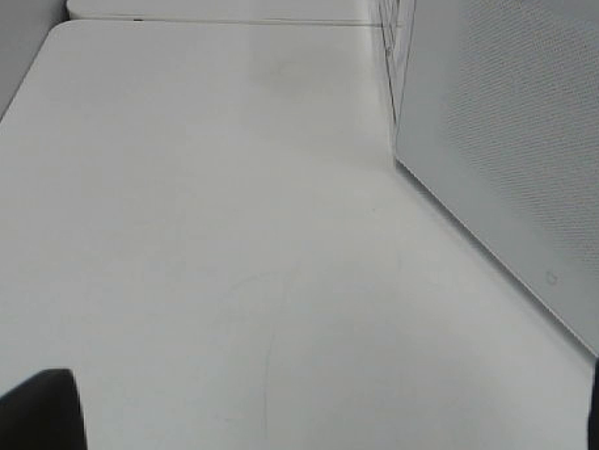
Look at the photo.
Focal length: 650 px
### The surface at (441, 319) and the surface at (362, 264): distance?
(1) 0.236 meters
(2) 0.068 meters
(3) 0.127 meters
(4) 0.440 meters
(2) 0.068 meters

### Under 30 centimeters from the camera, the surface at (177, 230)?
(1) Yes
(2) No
(2) No

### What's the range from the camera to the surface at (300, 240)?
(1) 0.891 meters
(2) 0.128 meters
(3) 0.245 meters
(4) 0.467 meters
(4) 0.467 meters

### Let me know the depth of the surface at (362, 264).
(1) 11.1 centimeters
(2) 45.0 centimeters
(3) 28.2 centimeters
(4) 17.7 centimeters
(2) 45.0 centimeters

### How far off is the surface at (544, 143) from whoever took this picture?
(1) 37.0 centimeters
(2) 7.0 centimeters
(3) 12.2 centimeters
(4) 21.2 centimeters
(1) 37.0 centimeters

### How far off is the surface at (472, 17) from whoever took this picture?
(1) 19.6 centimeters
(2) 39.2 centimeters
(2) 39.2 centimeters

